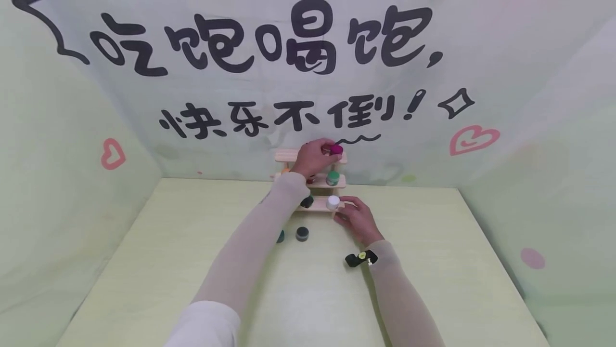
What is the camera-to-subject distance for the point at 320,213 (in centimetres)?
64.9

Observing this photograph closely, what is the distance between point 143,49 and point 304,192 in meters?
0.418

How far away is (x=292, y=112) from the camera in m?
0.532

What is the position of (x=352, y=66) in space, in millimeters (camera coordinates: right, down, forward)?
(85, -229, 435)

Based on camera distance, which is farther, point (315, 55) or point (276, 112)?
point (276, 112)

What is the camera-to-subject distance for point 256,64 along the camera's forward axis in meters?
0.436

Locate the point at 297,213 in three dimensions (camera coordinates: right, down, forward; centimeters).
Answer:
(-3.4, 13.3, 65.2)

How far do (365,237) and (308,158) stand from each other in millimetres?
251

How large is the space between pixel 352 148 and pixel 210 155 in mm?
410

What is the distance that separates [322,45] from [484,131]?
18.12 inches

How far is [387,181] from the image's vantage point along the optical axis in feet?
2.448

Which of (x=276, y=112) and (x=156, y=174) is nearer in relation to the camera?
(x=276, y=112)

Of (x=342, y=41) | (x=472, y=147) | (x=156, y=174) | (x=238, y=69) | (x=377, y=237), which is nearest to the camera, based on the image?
(x=342, y=41)

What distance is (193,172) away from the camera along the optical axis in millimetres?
715

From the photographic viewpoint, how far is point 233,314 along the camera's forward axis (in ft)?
0.952

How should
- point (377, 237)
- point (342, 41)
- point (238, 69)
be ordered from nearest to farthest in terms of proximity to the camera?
point (342, 41) < point (238, 69) < point (377, 237)

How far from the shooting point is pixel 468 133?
21.94 inches

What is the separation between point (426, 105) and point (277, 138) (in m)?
0.369

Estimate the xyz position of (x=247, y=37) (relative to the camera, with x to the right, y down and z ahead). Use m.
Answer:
(-0.108, -0.263, 0.395)

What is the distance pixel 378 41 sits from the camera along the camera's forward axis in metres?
0.394

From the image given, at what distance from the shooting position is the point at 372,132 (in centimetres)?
57.9

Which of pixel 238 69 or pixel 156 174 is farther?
pixel 156 174

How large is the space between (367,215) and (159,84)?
0.567 meters
